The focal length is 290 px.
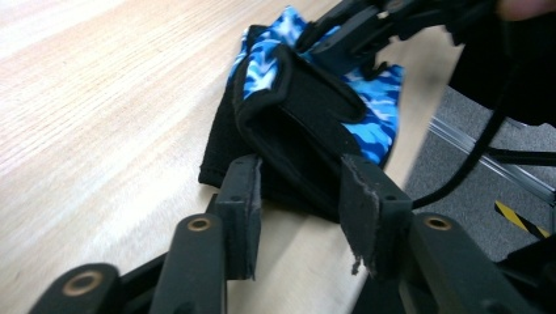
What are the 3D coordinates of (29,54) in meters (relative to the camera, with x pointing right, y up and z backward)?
(-0.120, 0.050, -0.136)

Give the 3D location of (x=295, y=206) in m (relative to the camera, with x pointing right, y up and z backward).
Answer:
(0.008, -0.022, -0.128)

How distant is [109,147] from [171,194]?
0.115ft

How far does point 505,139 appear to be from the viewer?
1.394 m

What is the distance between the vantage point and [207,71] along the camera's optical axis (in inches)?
6.25

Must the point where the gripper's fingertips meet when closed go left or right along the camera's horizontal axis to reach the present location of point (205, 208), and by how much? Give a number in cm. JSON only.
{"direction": "left", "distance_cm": 4.1}

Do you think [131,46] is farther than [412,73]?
No

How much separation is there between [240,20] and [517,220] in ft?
4.706

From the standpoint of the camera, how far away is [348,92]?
0.490 feet

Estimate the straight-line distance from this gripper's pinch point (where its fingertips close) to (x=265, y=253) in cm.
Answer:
3.6

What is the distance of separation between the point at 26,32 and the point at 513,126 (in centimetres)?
188.0

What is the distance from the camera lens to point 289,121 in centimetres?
12.4

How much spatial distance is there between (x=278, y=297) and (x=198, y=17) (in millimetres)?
166

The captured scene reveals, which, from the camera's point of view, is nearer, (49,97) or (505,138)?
(49,97)

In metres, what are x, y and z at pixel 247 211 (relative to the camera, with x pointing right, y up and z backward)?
(-0.008, -0.014, -0.072)

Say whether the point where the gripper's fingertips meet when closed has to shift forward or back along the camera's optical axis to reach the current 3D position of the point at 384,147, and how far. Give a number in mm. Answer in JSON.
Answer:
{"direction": "forward", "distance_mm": 24}

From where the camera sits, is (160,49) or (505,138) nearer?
(160,49)

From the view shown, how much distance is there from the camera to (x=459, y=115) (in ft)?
4.552

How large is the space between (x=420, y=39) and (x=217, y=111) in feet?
0.599

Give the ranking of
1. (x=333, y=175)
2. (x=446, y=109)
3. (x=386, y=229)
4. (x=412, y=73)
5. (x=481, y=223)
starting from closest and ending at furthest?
(x=386, y=229) < (x=333, y=175) < (x=412, y=73) < (x=481, y=223) < (x=446, y=109)

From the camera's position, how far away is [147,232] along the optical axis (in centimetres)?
11.1

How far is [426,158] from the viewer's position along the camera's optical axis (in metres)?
1.190

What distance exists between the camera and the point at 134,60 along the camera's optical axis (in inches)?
5.90

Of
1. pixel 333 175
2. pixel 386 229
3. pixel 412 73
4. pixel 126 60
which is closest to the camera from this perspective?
pixel 386 229

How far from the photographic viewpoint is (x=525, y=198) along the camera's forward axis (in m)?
1.225

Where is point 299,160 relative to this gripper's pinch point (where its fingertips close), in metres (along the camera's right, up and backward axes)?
(0.000, 0.006, -0.009)

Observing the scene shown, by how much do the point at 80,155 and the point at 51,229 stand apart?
0.032 m
